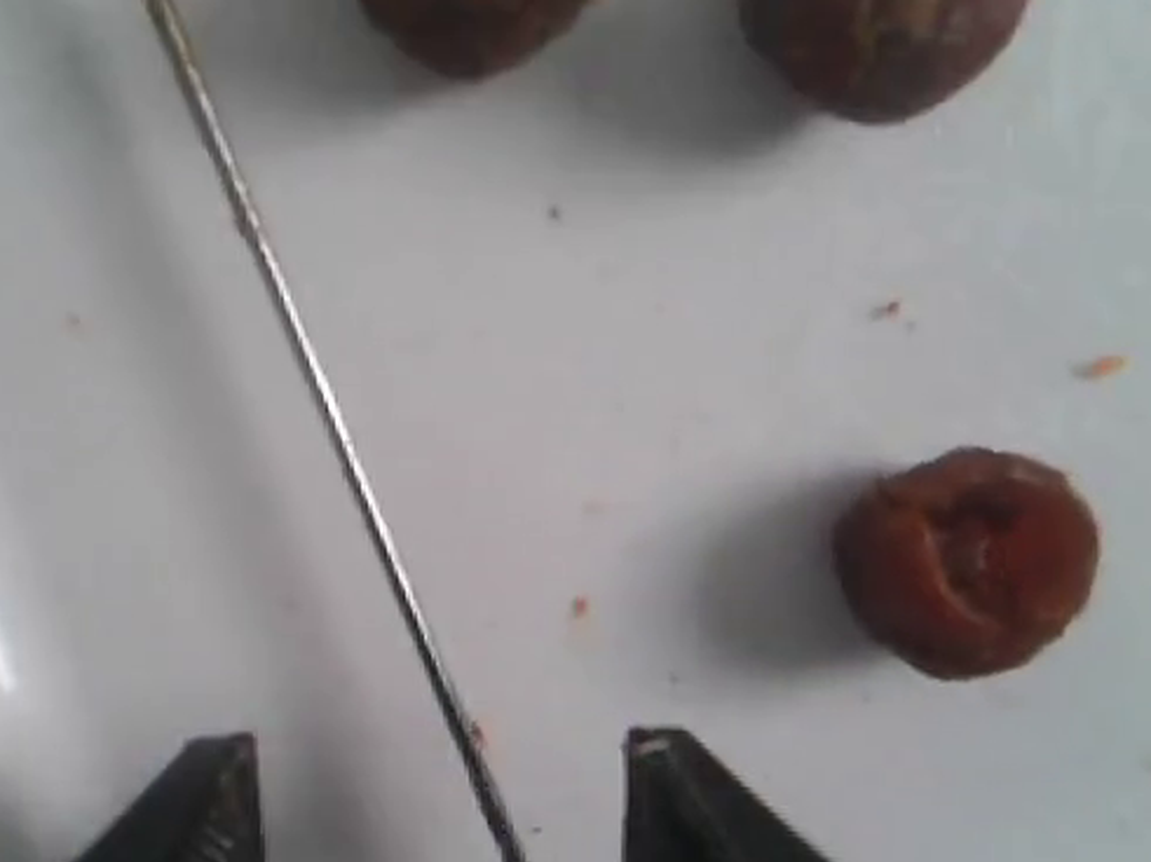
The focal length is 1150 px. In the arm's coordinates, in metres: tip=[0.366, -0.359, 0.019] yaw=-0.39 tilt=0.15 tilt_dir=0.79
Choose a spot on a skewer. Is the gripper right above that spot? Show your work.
Skewer: at (495, 818)
Going straight down, the gripper lands at: (427, 711)
Error right in the image ≈ 0.009 m
Error up in the image ≈ -0.014 m
Image right, in the arm's axes = (cos(yaw), sin(yaw)) = (cos(-0.39), sin(-0.39)) = (0.925, -0.380)
Image up, in the arm's axes = (-sin(yaw), cos(yaw)) = (0.380, 0.925)
Move = error right × image right + error up × image up = 0.009 × (0.925, -0.380) + (-0.014) × (0.380, 0.925) = (0.003, -0.016) m
Target = tip + move = (0.366, -0.359) + (0.003, -0.016) = (0.369, -0.375) m
Distance to move = √(0.003² + (-0.016)²) = 0.016 m
Lined up (within 0.02 m)? 0.016 < 0.02, so yes
